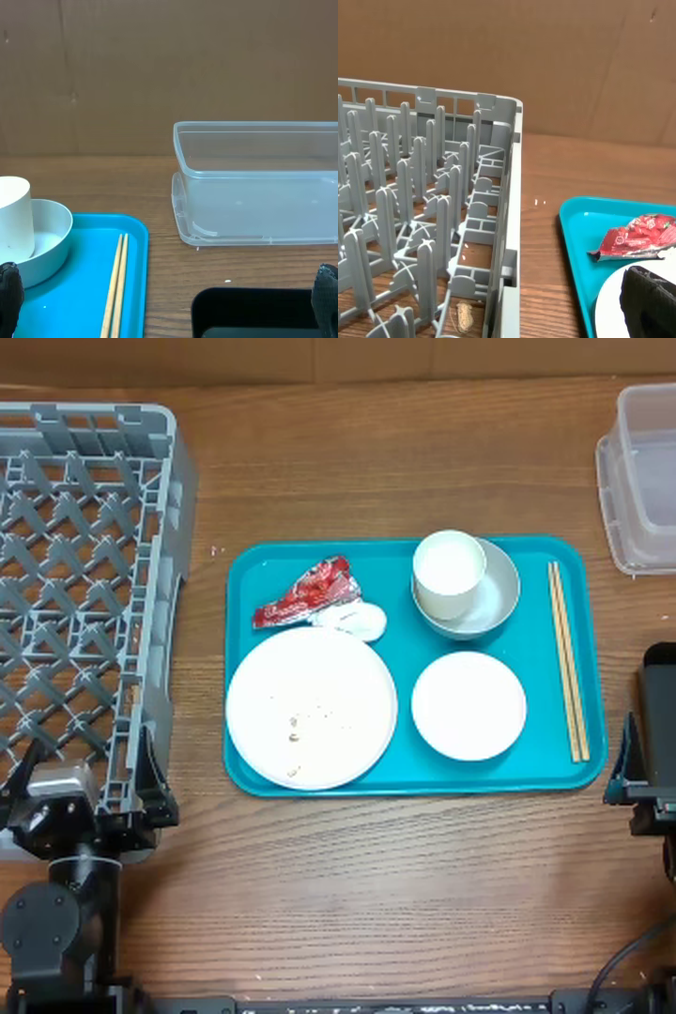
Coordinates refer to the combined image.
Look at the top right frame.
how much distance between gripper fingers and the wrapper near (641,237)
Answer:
0.304 m
